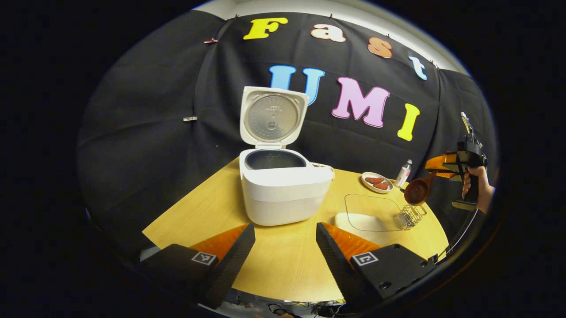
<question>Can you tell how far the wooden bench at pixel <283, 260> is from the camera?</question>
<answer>26.2 centimetres.</answer>
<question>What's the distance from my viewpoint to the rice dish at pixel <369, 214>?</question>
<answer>44.5 centimetres.</answer>
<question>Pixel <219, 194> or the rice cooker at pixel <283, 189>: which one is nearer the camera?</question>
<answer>The rice cooker at pixel <283, 189>.</answer>
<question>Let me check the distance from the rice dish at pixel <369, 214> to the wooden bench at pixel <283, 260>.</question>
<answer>38.0 centimetres.</answer>
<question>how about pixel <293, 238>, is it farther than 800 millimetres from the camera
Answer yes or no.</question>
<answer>No.</answer>
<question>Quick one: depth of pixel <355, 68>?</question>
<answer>60.8 centimetres.</answer>
